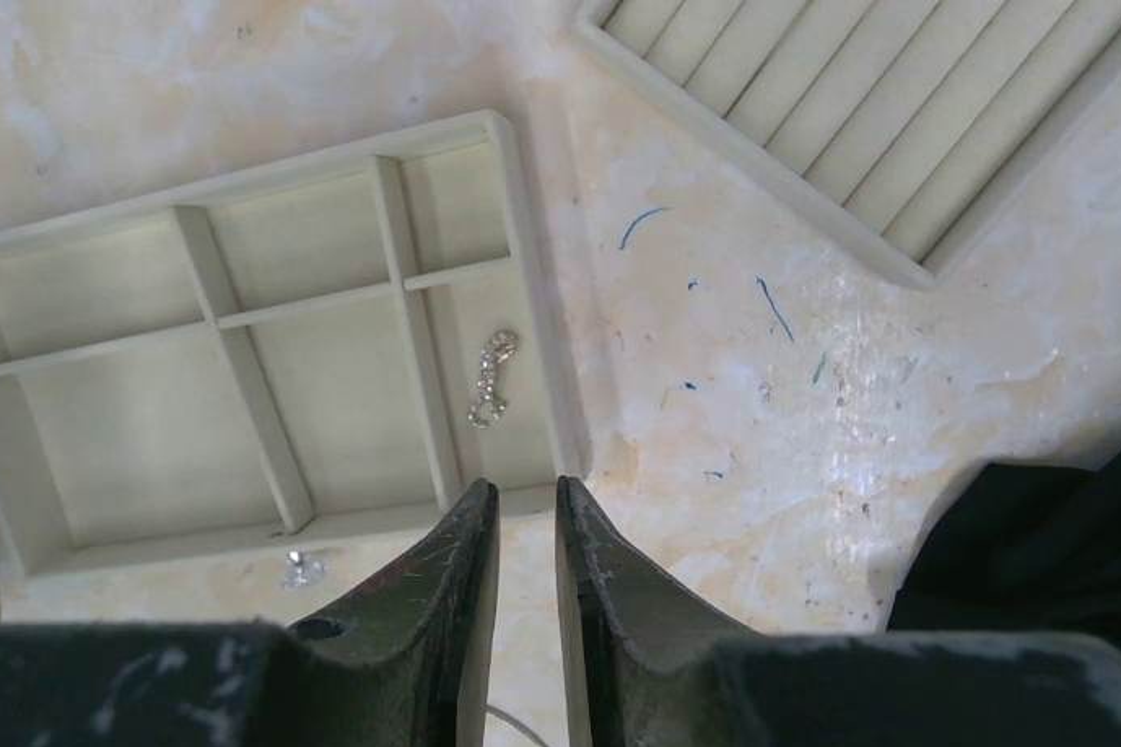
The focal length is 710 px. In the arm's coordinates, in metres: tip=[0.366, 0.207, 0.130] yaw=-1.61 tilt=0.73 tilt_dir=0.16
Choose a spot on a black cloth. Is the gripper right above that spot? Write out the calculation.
Black cloth: pixel (1064, 549)
Spot straight below the gripper: (584, 404)
Error right in the image ≈ 0.156 m
Error up in the image ≈ -0.037 m
Image right, in the arm's axes = (cos(yaw), sin(yaw)) = (cos(-1.61), sin(-1.61)) = (-0.039, -0.999)
Image up, in the arm's axes = (-sin(yaw), cos(yaw)) = (0.999, -0.039)
Move = error right * image right + error up * image up = 0.156 * (-0.039, -0.999) + (-0.037) * (0.999, -0.039) = (-0.043, -0.154) m
Goal = tip + move = (0.366, 0.207) + (-0.043, -0.154) = (0.323, 0.053) m
Length of the move = sqrt((-0.043)^2 + (-0.154)^2) = 0.160 m
Lined up (within 0.02 m)? 0.160 >= 0.02, so no
